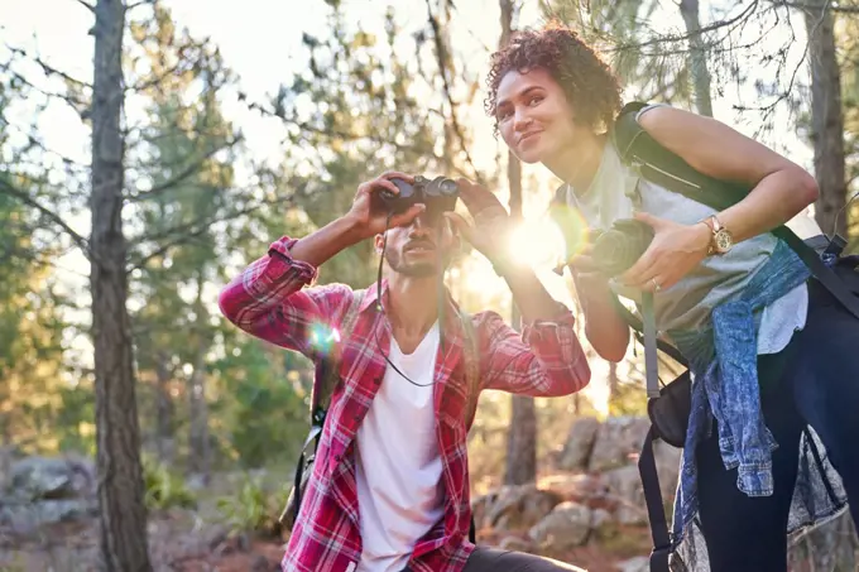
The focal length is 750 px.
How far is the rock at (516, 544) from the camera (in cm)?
575.2
